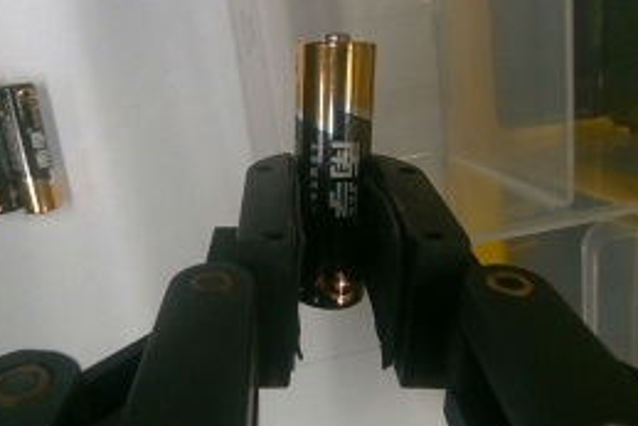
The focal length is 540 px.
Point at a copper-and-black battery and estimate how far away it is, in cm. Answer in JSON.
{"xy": [333, 60], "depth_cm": 9.9}
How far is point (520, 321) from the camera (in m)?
0.06
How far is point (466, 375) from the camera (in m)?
0.07
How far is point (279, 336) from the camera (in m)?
0.08
